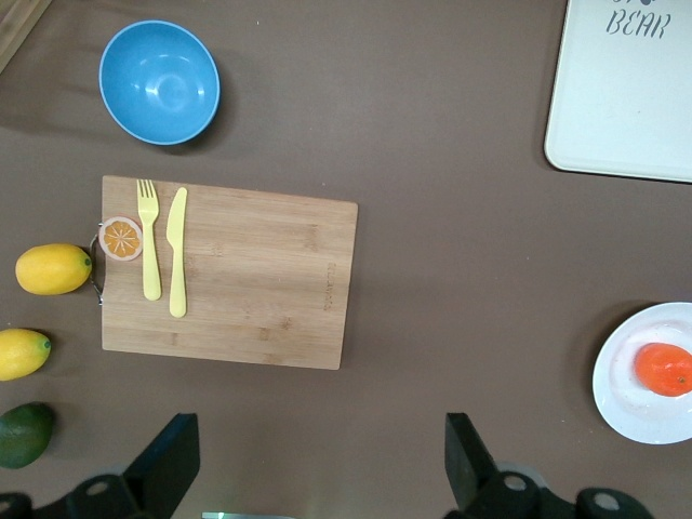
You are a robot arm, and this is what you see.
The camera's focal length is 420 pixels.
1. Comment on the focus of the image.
Mostly sharp and clear
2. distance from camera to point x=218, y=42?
That's 20.4 in.
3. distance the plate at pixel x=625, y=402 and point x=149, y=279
Around 28.5 in.
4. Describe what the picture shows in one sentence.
A top-down view of a brownish-grey surface holding a wooden cutting board with a yellow fork, a yellow knife and a citrus slice, along with a blue bowl, two lemons, a dark green fruit, a white plate with a red-orange item on it, and part of a white tray, with black gripper fingers at the bottom edge.
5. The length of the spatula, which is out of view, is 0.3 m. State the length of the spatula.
0.3 m
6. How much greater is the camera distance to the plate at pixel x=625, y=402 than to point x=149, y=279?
My estimate is 3.5 in.
